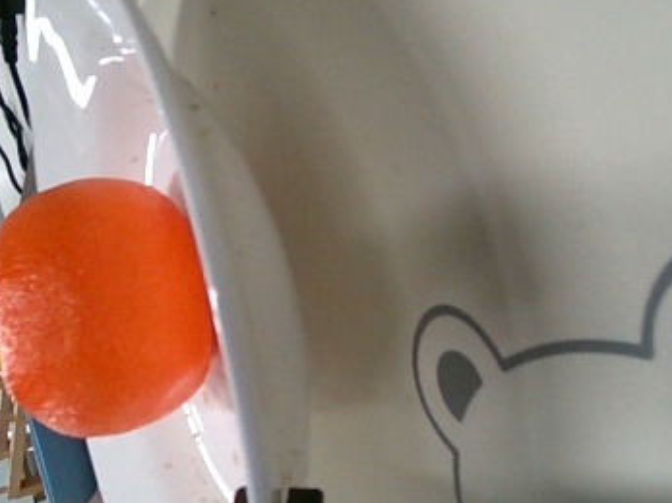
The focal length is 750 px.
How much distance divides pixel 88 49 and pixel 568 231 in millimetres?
165

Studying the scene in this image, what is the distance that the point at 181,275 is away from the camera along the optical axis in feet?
0.613

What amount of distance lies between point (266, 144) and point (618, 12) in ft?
0.428

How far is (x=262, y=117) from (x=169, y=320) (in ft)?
0.229

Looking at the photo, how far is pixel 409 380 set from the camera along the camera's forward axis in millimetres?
179

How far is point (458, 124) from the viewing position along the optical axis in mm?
143

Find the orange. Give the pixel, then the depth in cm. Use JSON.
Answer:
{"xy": [95, 310], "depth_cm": 17.9}

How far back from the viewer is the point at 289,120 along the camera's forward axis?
8.09 inches

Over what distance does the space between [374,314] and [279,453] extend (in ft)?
0.183

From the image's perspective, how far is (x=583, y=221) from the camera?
120 millimetres

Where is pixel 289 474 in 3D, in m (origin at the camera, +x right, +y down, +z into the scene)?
(-0.009, 0.045, 0.149)

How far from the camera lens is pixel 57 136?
264mm

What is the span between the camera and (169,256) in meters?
0.186

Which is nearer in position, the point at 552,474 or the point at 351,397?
the point at 552,474

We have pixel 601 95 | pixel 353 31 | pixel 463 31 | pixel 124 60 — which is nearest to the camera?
pixel 601 95

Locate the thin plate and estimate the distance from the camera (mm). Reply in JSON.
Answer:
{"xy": [229, 260], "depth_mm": 128}

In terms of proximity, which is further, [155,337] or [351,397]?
[351,397]

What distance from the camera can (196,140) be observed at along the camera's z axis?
0.133m

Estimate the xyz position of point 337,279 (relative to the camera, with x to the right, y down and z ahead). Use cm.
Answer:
(0.0, 0.8, 20.0)
